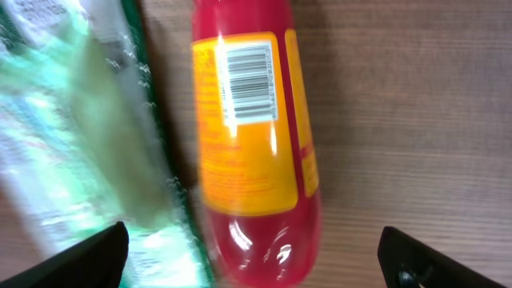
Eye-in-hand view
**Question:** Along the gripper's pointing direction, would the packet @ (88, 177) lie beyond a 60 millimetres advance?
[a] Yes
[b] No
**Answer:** [b]

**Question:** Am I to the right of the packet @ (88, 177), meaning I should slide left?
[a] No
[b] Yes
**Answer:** [b]

